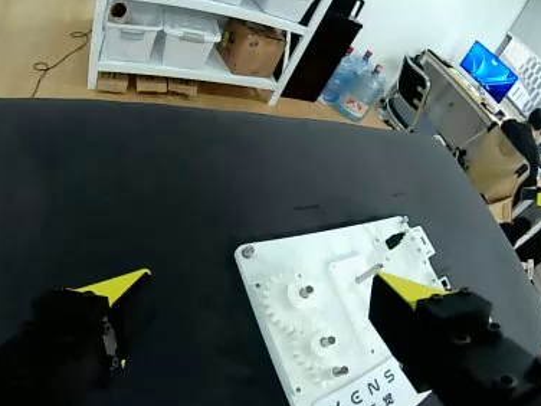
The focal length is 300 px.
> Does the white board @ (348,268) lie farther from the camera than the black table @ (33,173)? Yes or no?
yes
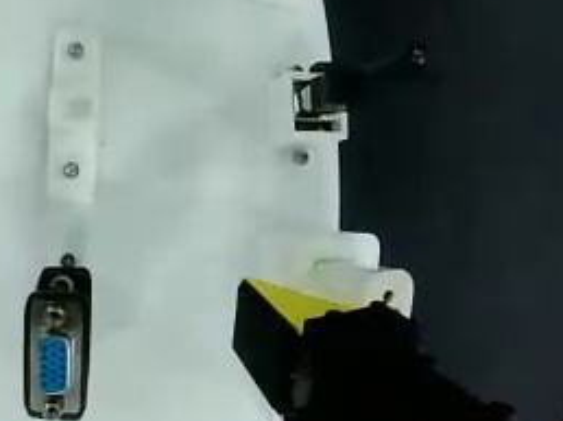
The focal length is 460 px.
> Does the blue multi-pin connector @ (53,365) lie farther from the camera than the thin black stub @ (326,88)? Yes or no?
no
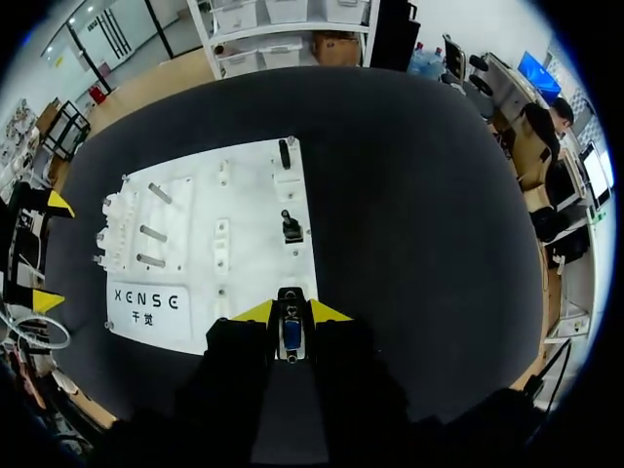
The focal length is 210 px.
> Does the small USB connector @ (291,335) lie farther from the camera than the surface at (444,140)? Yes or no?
no
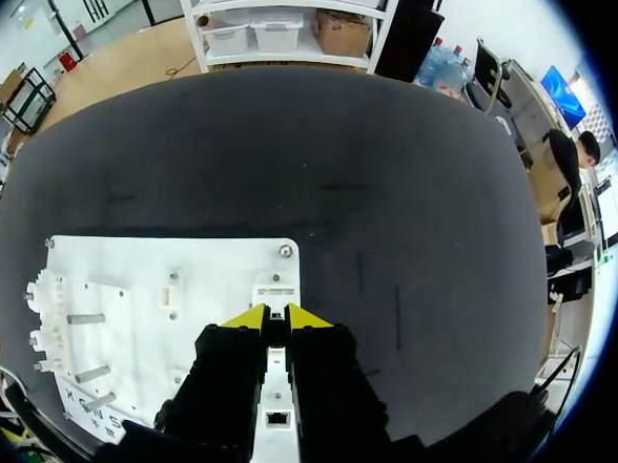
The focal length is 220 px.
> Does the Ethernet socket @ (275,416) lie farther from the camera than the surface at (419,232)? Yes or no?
no
